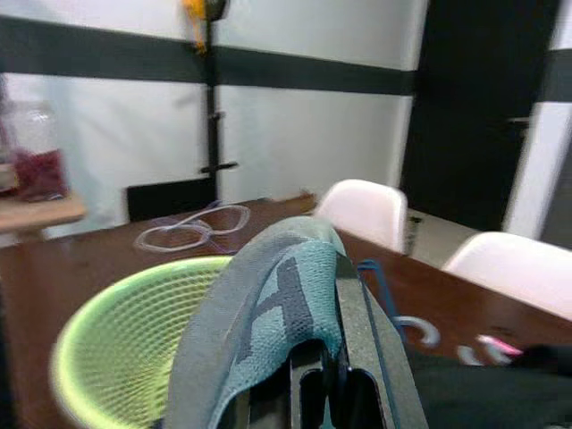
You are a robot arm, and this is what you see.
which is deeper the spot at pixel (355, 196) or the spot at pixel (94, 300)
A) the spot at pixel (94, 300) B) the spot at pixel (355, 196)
B)

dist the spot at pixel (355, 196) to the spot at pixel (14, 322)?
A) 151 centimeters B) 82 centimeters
B)

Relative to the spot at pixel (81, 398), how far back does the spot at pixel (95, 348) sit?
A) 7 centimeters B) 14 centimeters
A)

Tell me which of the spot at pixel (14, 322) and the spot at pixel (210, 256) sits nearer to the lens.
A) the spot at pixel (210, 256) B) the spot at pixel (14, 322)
B)

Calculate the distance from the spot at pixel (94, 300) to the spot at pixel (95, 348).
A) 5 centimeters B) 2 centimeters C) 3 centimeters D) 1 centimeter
A)

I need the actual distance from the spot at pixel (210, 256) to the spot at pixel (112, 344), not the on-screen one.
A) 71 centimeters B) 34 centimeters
B)

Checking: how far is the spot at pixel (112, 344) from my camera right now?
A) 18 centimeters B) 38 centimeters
B)

